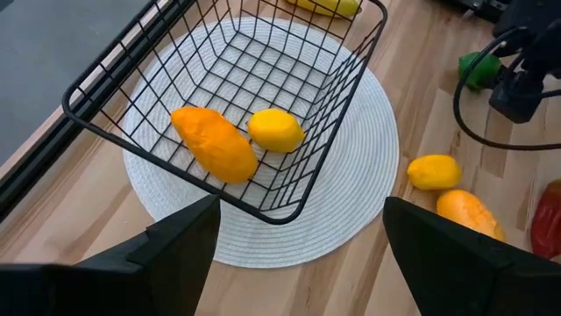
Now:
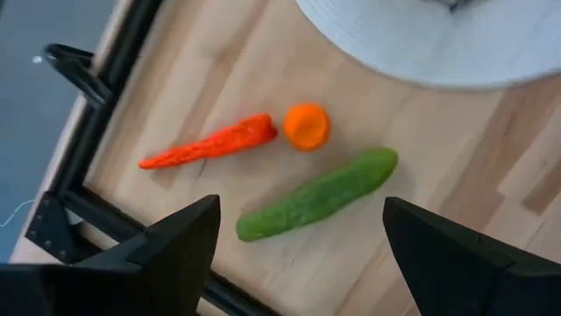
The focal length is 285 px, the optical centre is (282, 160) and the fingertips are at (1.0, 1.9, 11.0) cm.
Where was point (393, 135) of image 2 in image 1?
[222, 312]
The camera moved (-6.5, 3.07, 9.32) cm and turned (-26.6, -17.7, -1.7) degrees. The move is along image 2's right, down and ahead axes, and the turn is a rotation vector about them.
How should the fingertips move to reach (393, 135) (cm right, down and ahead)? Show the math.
Same point in image 1: (222, 312)
Lens distortion: small
Without the rotation = (222, 312) rotated by (26.6, 17.7, 1.7) degrees = (312, 165)
Parallax in x = 312 - 393 = -81 px
Pixels from centre = 312 - 282 = 30 px
Depth = (focal length * move right - pixels from centre * move ahead) / parallax = (285 * (-6.5) - 30 * 9.32) / (-81) = (-1852.5 - 279.6) / (-81) = -2132.1 / (-81) = 26.3 cm
Right of the camera = (x - centre x) * depth / focal length = (393 - 282) * 26.3 / 285 = 10.2 cm
Down from the camera = (y - centre y) * depth / focal length = (135 - 160) * 26.3 / 285 = -2.3 cm
Offset = (right, down, depth) - fingertips = (10.2, -2.3, 26.3) - (1.0, 1.9, 11.0) = (9.2, -4.2, 15.3) cm
Between the fingers? no
